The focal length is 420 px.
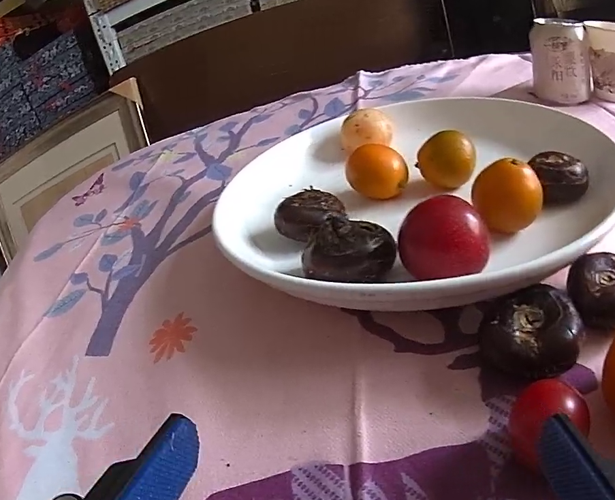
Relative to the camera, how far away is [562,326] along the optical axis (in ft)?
0.438

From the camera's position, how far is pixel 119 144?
1.082m

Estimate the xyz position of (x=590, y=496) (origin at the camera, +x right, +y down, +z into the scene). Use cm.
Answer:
(6.0, 5.2, 6.3)

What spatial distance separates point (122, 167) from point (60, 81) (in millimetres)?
890

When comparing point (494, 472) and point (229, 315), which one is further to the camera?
point (229, 315)

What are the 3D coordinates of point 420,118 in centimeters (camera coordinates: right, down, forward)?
(9.4, -11.6, 34.0)

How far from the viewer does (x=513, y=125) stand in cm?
29.2

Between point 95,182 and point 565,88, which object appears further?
point 95,182

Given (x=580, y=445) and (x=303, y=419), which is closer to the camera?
(x=580, y=445)

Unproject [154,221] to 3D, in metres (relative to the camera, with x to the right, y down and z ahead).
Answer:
(-0.141, -0.029, 0.368)

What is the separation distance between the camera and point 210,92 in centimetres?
109.6

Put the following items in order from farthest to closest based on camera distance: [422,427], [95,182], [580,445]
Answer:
[95,182], [422,427], [580,445]

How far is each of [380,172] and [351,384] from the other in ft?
0.446

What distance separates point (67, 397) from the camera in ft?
0.695

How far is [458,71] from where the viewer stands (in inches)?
19.74

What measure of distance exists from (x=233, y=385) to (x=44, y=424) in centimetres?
12.9

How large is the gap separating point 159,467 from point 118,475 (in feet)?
0.039

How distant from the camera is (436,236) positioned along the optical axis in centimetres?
16.5

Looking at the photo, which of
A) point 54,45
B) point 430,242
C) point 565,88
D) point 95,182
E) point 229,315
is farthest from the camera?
point 54,45

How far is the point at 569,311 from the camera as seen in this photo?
13.8 centimetres

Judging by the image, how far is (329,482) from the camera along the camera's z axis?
13.5 centimetres

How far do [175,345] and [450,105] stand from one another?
0.934 ft

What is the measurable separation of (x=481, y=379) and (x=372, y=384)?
4.5 centimetres
